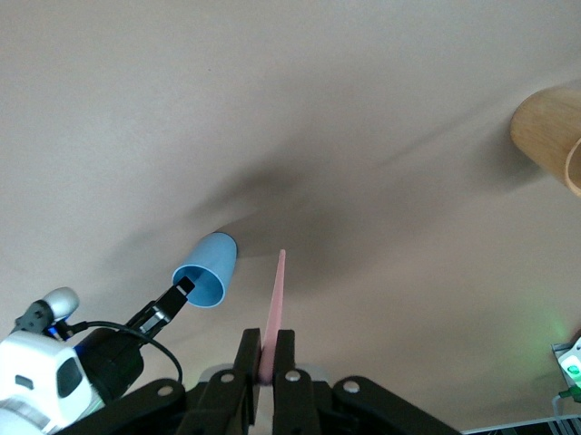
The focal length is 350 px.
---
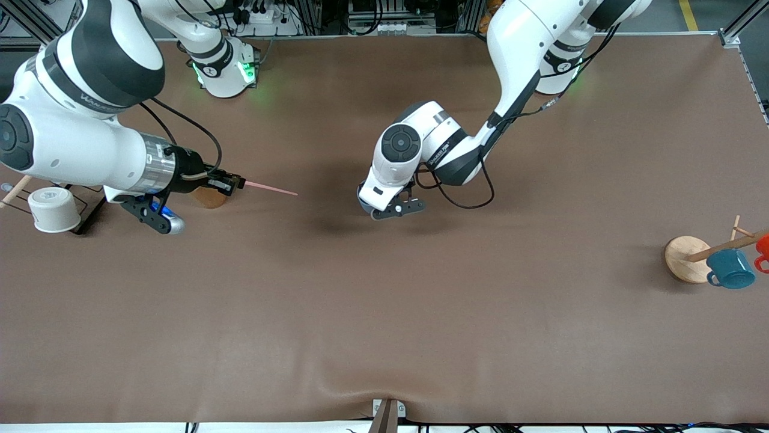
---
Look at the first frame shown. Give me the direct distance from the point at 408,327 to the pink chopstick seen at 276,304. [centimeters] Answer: 48.6 centimeters
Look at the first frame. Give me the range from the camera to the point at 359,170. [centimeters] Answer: 47.6 centimeters
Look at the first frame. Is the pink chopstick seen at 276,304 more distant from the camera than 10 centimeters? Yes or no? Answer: yes
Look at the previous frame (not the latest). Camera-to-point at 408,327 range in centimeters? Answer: 61.5 centimeters
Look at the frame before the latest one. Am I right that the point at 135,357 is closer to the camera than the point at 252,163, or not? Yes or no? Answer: yes
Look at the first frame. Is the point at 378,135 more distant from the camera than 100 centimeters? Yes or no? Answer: no
